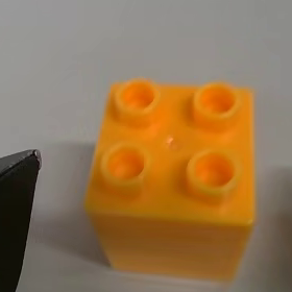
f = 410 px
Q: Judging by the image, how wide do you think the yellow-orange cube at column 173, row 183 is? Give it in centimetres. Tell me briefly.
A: 3.0 cm, roughly.
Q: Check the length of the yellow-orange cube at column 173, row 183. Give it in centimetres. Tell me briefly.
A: Somewhere around 4.3 cm.
